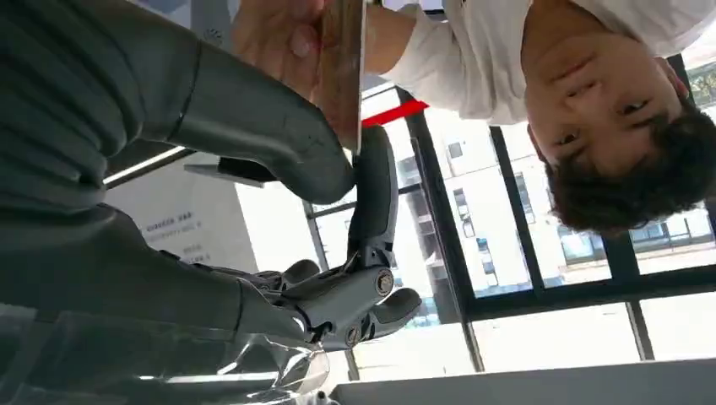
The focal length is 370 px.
please estimate depth for the surface at (212,20)
Answer in a sentence. The surface at (212,20) appears at a camera distance of 105.9 cm.
